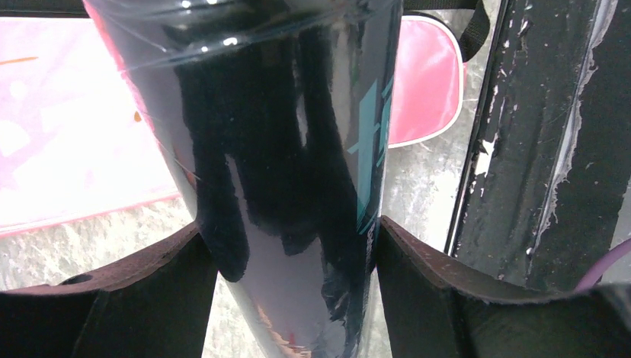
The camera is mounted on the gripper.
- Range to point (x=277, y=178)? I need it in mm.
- 85 mm
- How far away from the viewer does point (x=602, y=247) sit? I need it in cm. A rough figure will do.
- 27 cm
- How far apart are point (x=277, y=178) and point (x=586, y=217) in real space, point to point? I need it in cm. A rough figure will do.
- 30 cm
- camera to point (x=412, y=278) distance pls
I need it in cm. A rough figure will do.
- 9 cm
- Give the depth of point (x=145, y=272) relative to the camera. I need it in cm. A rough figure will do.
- 8 cm
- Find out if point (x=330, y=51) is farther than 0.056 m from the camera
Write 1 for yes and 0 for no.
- 1
